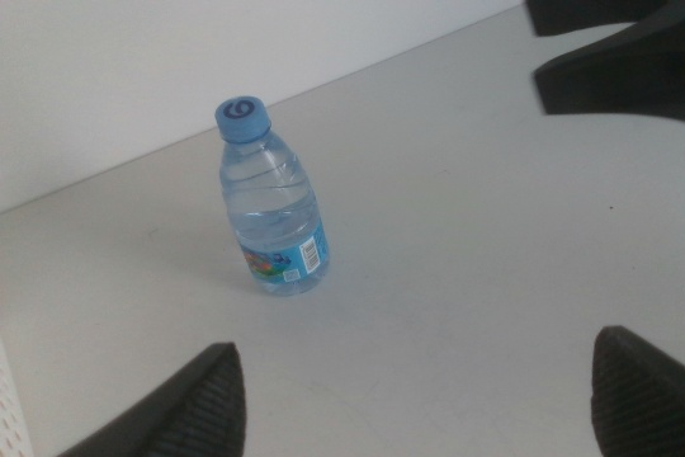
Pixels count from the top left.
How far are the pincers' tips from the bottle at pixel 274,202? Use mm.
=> 302 mm in a straight line.
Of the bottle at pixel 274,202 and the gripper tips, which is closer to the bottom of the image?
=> The gripper tips are nearer the bottom of the image than the bottle at pixel 274,202.
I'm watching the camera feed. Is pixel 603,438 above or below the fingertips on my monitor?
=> In the photo, pixel 603,438 is below the fingertips.
